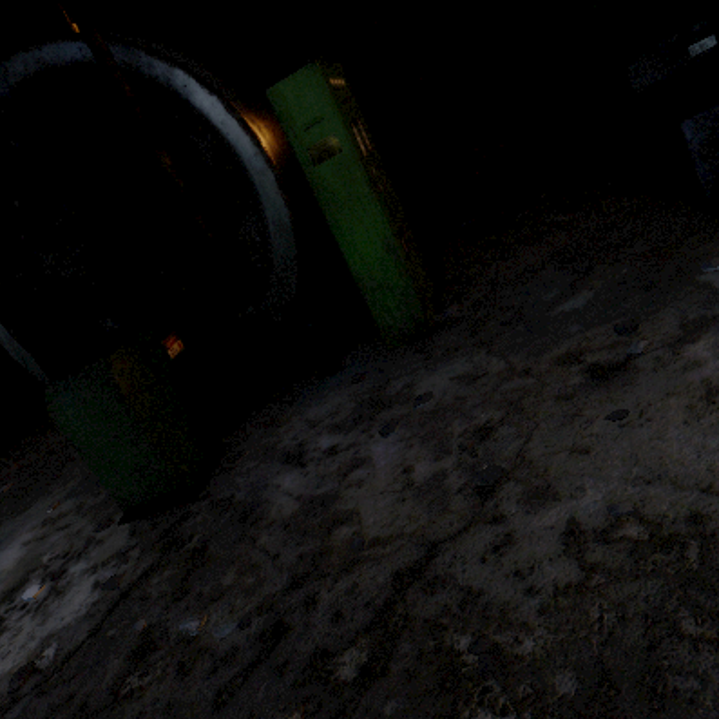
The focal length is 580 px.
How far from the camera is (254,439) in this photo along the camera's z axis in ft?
16.9

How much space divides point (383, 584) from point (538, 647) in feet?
2.77

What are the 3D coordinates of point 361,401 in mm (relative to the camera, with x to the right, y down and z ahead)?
(-2, 357, 4841)

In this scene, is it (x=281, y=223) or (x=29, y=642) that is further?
(x=281, y=223)

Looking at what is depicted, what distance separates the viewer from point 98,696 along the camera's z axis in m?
2.89

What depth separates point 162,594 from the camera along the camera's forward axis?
351 centimetres

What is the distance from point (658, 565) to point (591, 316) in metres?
2.45

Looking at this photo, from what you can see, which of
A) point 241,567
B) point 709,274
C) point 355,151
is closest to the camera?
point 241,567

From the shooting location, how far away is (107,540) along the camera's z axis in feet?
15.1

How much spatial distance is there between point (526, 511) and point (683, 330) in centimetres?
168

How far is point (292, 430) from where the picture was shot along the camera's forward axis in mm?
4937

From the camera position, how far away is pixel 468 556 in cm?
271

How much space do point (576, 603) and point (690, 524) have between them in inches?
22.3

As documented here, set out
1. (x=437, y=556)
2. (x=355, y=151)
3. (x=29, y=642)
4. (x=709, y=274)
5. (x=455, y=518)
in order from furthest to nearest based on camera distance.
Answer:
(x=355, y=151) > (x=709, y=274) > (x=29, y=642) > (x=455, y=518) > (x=437, y=556)

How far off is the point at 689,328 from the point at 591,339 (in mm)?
576

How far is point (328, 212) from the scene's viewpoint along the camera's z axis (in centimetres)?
509

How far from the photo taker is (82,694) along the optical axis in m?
2.97

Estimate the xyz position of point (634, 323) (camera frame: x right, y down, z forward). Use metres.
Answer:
(1.76, -0.22, 3.95)

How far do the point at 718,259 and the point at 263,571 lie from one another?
3.66 metres

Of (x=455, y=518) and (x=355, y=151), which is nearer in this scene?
(x=455, y=518)

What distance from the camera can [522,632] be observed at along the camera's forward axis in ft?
7.29

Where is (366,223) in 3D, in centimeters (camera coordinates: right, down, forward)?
(4, -115, 509)

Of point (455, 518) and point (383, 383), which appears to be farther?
point (383, 383)
